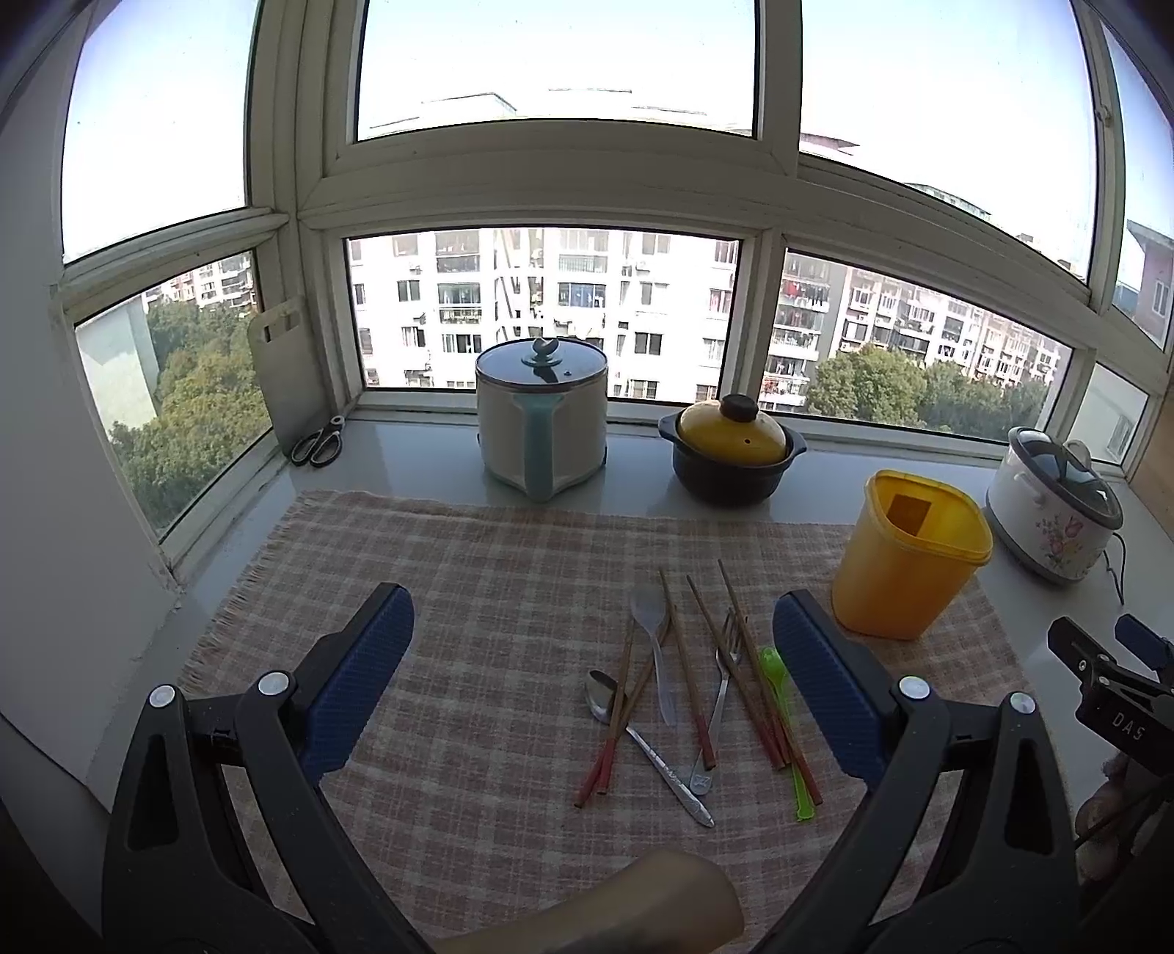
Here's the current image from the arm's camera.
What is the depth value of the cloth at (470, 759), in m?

Roughly 0.286 m from the viewpoint.

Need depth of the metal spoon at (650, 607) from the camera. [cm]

Looks like 42.1 cm.

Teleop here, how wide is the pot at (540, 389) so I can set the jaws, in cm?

It's about 15.8 cm across.

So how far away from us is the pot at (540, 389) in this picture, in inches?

Maybe 19.2 in.

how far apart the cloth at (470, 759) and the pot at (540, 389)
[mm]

Straight line: 372 mm.

